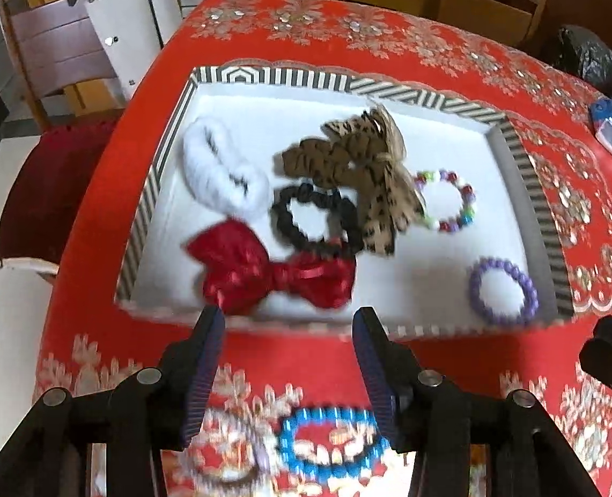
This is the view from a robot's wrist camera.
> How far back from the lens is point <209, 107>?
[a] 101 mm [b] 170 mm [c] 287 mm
c
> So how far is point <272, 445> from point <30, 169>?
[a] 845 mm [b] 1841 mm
a
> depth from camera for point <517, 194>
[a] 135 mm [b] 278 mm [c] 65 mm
b
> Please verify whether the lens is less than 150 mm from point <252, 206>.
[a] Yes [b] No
b
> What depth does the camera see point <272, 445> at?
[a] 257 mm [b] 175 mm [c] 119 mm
b
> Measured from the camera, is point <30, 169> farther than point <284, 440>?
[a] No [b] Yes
b
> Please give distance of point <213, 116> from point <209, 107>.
14 mm
